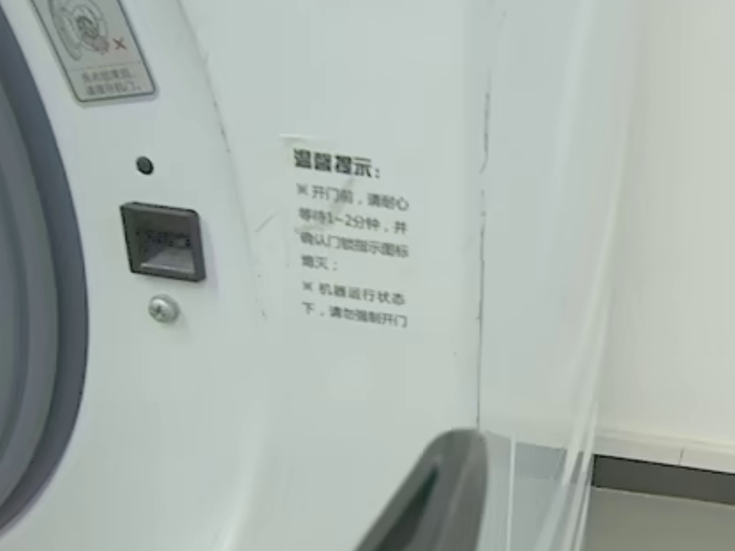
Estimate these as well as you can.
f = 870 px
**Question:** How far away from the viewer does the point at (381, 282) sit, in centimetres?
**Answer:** Depth: 25.3 centimetres.

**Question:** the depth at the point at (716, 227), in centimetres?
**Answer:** Depth: 81.8 centimetres.

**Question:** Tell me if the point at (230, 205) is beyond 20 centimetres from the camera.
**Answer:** yes

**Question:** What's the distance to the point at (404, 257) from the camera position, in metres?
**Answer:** I'd say 0.248 metres.

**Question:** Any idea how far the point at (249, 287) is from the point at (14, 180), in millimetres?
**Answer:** 81 millimetres or so.

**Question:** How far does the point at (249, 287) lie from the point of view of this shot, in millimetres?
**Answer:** The point at (249, 287) sits about 272 millimetres away.

